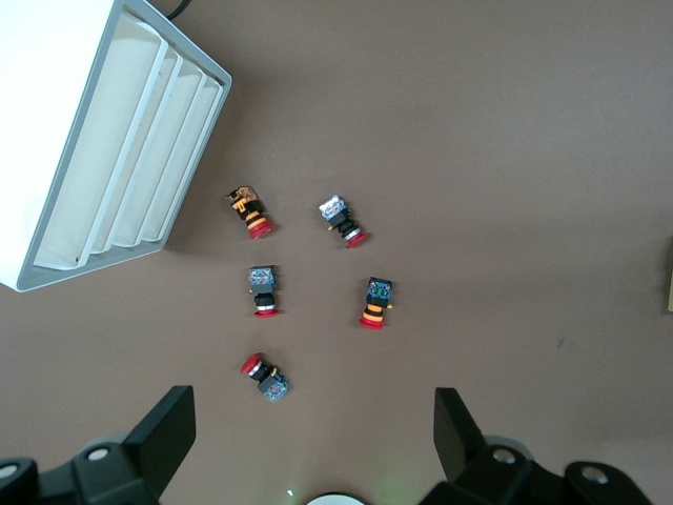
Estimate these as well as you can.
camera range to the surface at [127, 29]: 35.0 centimetres
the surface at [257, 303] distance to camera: 62.9 centimetres
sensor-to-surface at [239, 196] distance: 59.9 centimetres
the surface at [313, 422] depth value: 69.0 centimetres
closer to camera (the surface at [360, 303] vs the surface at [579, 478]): The surface at [579, 478]
